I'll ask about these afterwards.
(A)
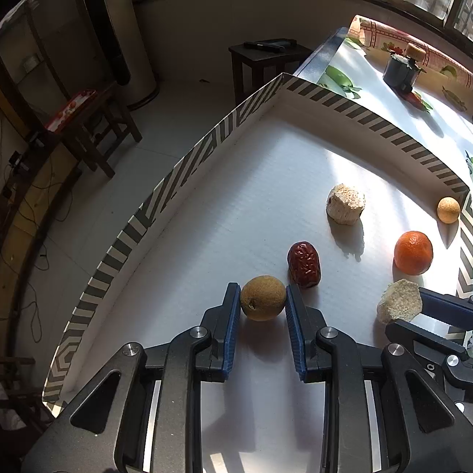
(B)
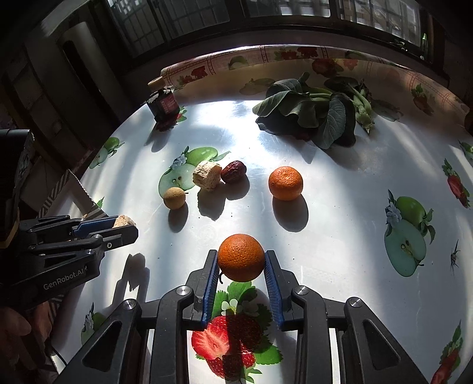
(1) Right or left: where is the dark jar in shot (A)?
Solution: right
